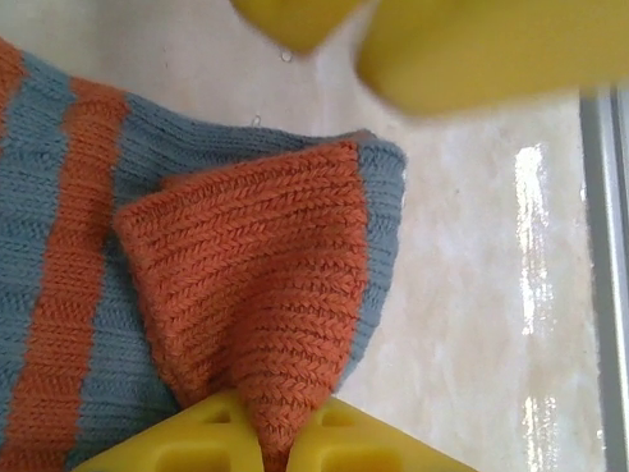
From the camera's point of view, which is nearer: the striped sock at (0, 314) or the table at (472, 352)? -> striped sock
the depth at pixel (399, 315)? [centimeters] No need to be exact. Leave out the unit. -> 14
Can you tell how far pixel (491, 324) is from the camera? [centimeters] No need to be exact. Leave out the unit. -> 16
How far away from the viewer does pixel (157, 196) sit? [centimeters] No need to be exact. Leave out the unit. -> 8
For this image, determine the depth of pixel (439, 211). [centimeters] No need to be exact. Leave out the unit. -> 16
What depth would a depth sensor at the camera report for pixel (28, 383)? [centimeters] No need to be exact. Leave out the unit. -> 8
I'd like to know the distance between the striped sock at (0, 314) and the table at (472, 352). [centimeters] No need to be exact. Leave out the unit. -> 13
